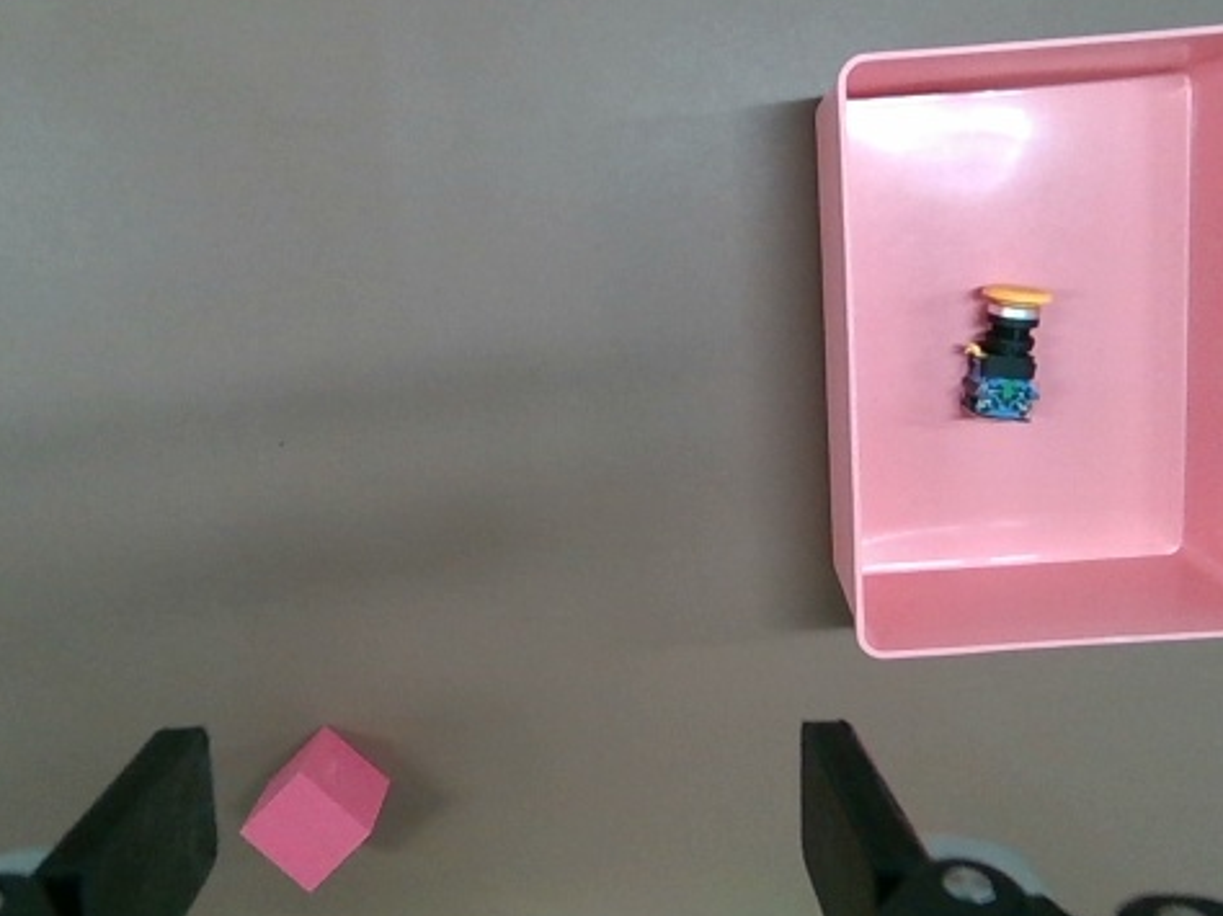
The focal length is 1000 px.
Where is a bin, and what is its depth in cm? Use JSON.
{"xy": [847, 347], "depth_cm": 52.3}
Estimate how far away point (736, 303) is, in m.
0.616
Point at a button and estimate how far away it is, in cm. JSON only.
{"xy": [1007, 352], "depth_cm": 58.8}
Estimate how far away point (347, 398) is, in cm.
63.4
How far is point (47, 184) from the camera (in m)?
0.616
